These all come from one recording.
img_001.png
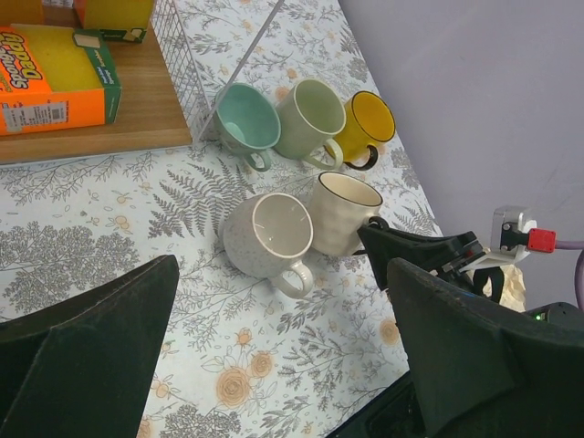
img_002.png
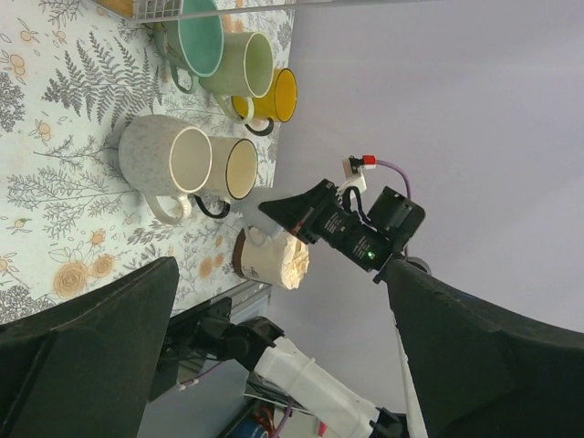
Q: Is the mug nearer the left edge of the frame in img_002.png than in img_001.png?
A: yes
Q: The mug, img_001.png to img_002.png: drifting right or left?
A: left
